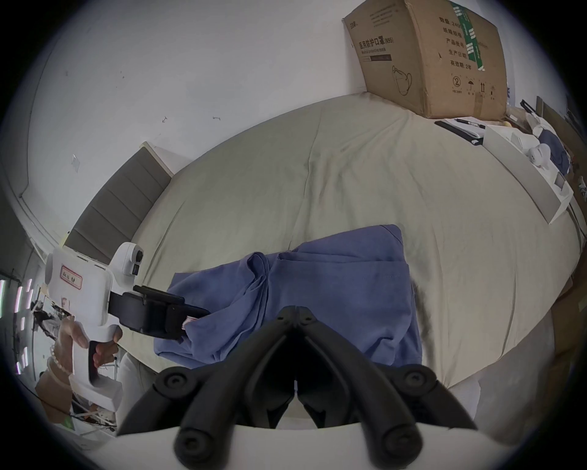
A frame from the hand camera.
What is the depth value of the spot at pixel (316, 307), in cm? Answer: About 17.4 cm.
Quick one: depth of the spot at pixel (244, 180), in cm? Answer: Approximately 45.9 cm.
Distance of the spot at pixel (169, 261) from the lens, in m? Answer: 0.379 m or so.
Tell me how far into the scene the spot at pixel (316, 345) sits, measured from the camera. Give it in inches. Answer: Approximately 2.6 in.
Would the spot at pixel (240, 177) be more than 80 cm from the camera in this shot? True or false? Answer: False
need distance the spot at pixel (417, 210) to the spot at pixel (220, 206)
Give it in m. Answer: Roughly 0.427 m in a straight line.
